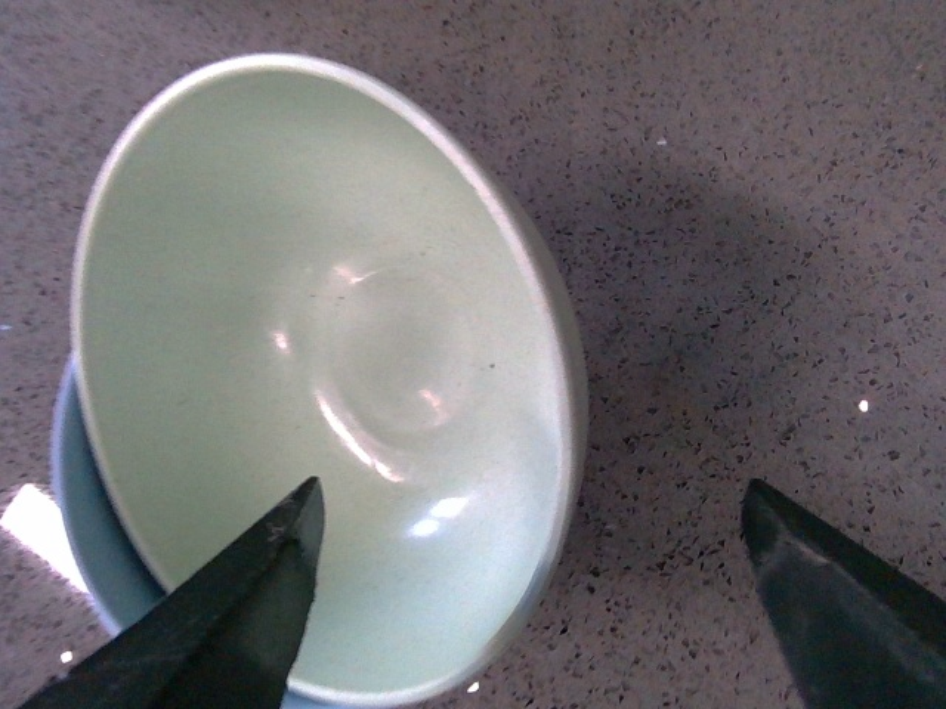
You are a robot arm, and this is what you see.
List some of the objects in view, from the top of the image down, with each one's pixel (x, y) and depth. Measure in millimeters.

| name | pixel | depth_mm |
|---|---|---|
| pale green bowl | [288, 271] | 177 |
| blue bowl | [121, 588] | 142 |

